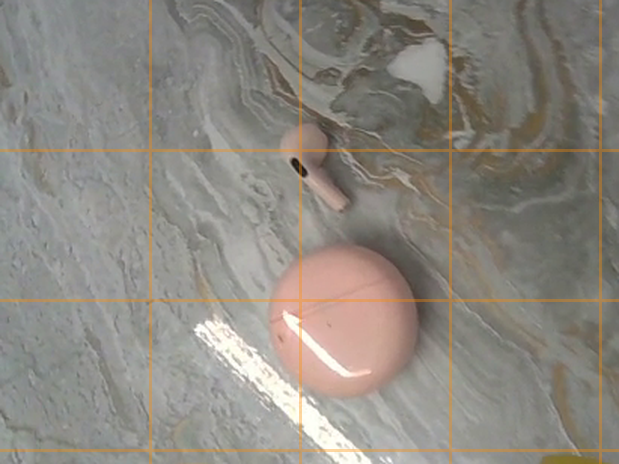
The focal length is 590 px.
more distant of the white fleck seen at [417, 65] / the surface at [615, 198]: the white fleck seen at [417, 65]
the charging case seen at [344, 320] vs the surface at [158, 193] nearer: the charging case seen at [344, 320]
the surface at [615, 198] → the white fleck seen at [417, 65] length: 8cm
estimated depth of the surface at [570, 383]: 17cm
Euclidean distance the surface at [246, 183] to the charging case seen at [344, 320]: 7cm
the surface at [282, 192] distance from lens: 21cm
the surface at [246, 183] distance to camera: 22cm
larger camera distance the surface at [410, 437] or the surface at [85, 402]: the surface at [85, 402]
